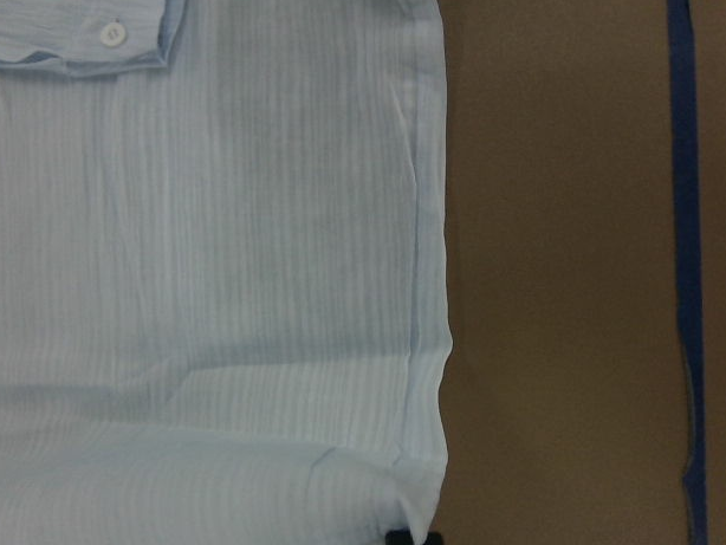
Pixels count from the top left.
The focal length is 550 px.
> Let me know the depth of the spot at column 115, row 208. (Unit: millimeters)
269 mm.
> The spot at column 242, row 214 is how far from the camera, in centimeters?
25.7 cm.
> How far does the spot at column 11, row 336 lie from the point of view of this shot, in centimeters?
28.3 cm.
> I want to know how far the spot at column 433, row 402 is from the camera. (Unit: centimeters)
24.2 cm.
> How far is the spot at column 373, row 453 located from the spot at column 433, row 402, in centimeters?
3.7 cm.
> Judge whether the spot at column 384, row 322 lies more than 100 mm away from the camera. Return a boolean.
True
